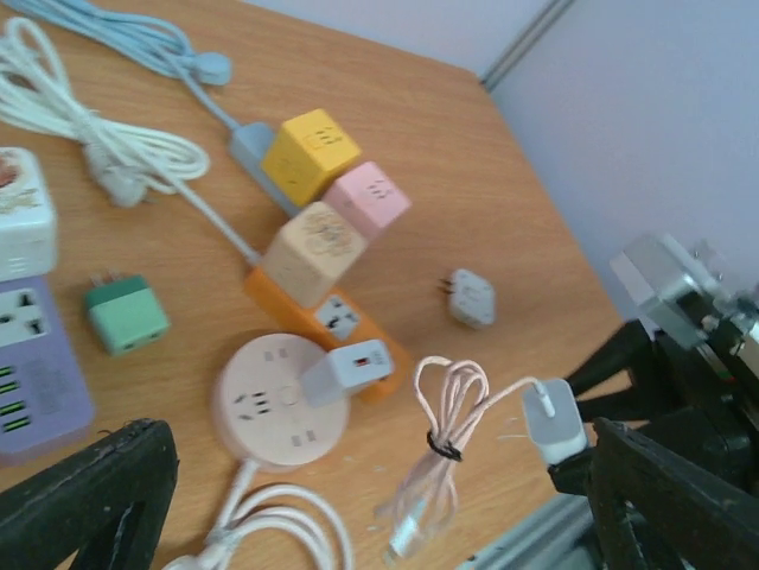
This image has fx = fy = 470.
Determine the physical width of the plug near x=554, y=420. about 2.8 cm
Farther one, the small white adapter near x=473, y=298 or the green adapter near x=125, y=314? the small white adapter
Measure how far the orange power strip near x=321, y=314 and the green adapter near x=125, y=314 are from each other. about 15.0 cm
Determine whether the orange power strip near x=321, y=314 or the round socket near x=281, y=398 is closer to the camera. the round socket
